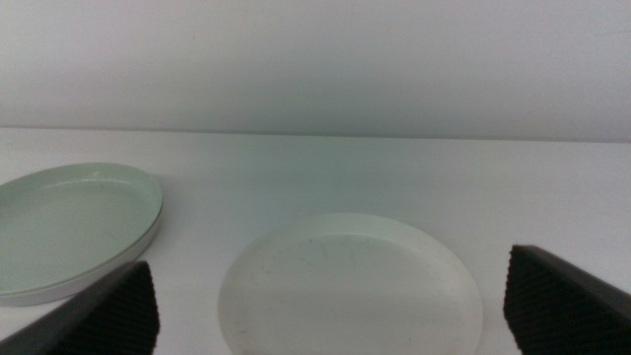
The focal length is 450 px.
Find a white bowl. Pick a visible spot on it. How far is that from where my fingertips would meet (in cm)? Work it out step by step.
Where the fingertips would meet: at (340, 295), depth ≈ 11.9 cm
White bowl: at (351, 286), depth ≈ 35.0 cm
Forward = object depth - fingertip depth = 35.0 - 11.9 = 23.1 cm
Right of the fingertips ≈ 2.1 cm
Down from the fingertips ≈ 5.5 cm
Distance = √(forward² + right² + down²) = √(23.1² + 2.1² + 5.5²) = 23.8 cm
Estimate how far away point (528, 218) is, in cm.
43.8
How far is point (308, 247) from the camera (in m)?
0.386
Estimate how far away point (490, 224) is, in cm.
42.9
